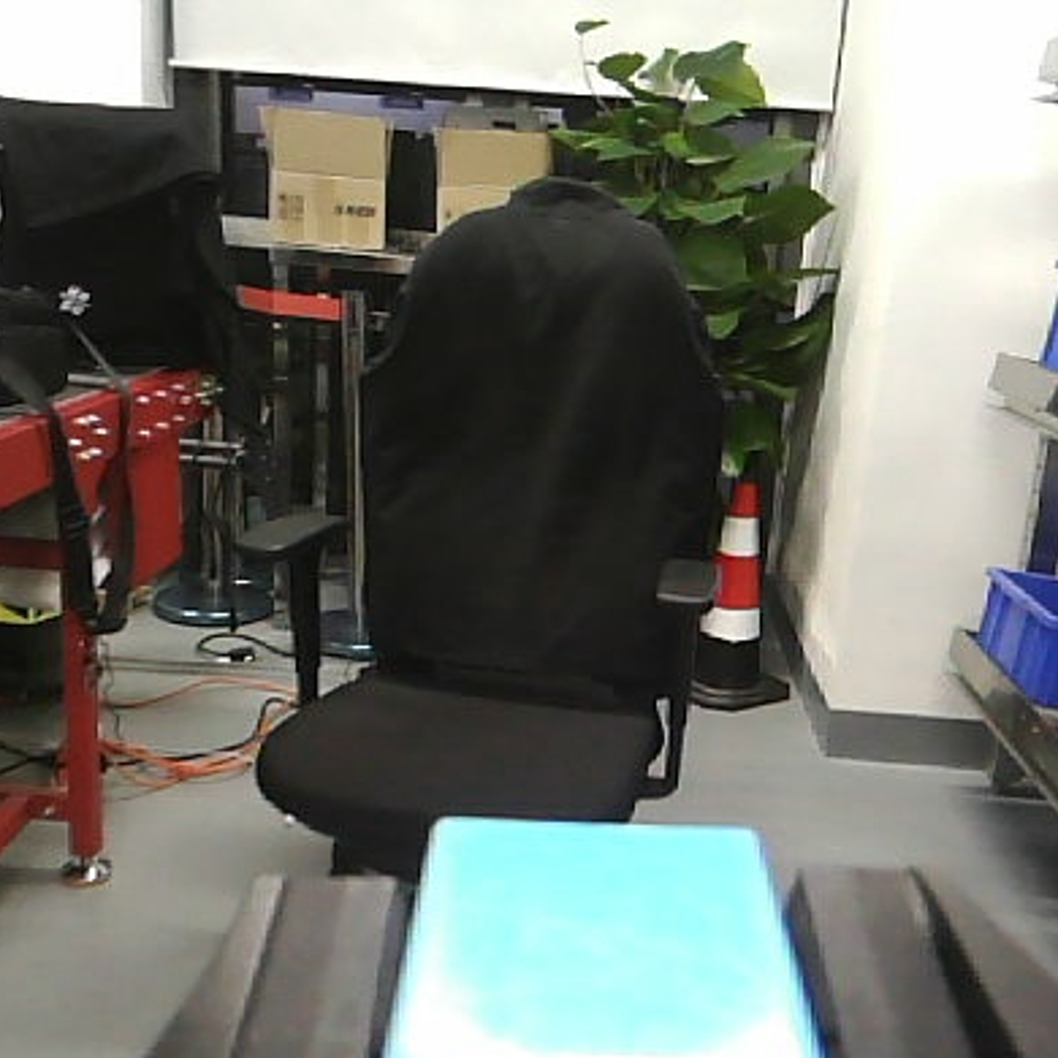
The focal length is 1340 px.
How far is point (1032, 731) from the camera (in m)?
2.175
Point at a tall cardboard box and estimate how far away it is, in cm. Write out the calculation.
Pixel: (329, 155)
Edge pixels: (320, 246), (327, 113)
Size in pixels = √((327 − 320)² + (246 − 113)²) = 133 px
True size ≈ 28.0 cm
Distance = focal length × true size ÷ size in pixels = 1340 × 28.0 ÷ 133 = 282.1 cm
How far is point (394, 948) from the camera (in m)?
0.095
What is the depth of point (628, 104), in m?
3.180
